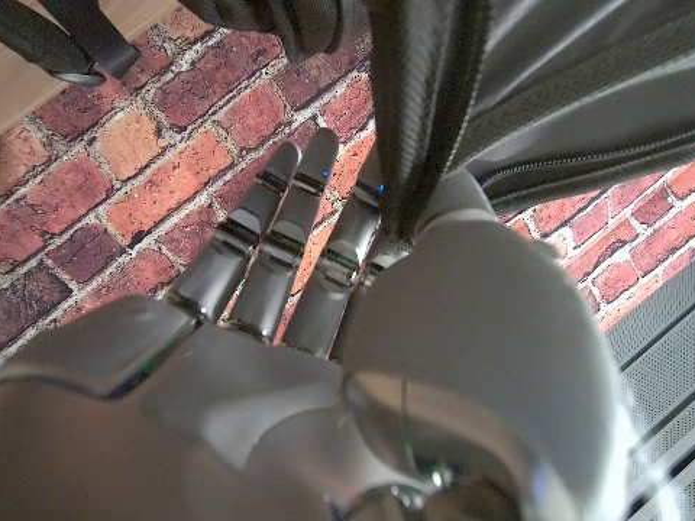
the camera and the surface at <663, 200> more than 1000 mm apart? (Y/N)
N
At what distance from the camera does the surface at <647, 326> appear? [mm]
1274 mm
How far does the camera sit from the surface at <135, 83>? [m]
0.410 m
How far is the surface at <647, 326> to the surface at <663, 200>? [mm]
837 mm
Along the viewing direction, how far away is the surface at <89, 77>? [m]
0.222 m
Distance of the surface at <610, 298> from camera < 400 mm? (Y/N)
N
